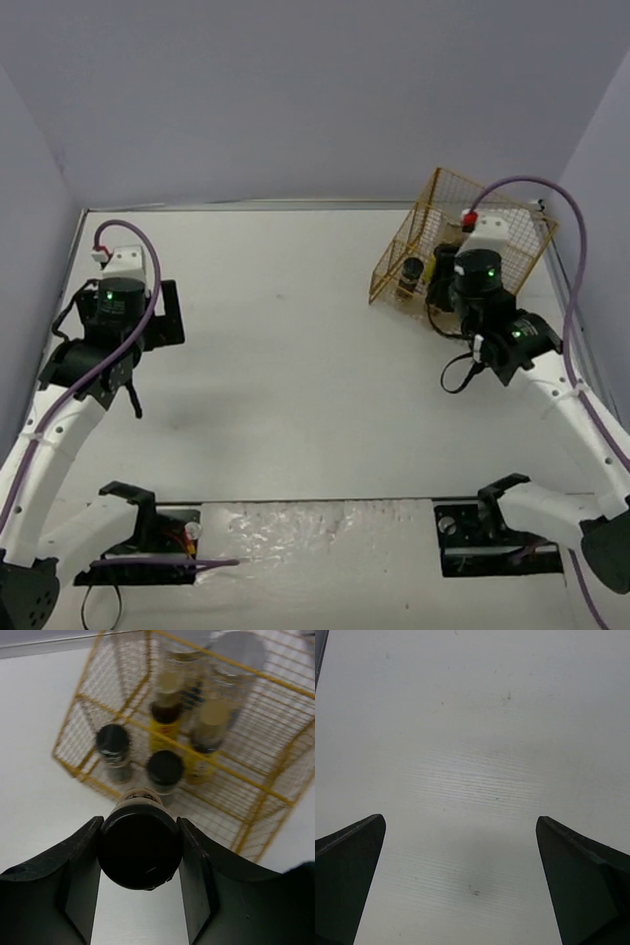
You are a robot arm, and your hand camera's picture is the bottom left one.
The silver-lidded jar at pixel (237,653) has a depth from the camera of 25.3 centimeters.
The true width of the black-capped jar at pixel (140,843) is 4.0 centimeters.
The 3D distance between the silver-lidded jar at pixel (237,653) and the black-capped jar at pixel (140,843) comes to 22.8 centimeters.
